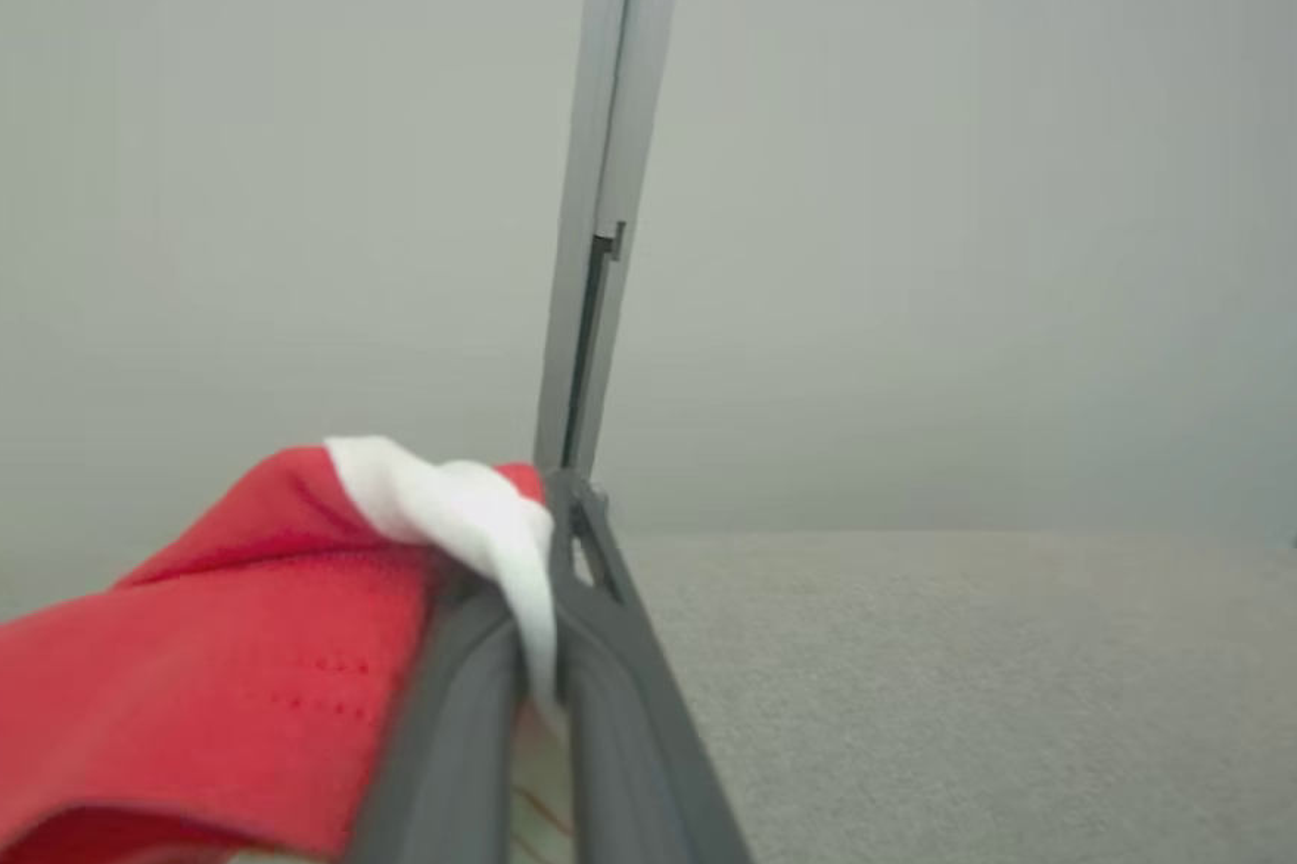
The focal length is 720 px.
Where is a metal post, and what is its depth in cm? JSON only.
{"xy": [587, 283], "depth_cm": 65.1}
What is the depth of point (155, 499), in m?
0.656
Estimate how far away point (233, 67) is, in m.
0.515
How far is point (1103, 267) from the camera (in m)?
0.708
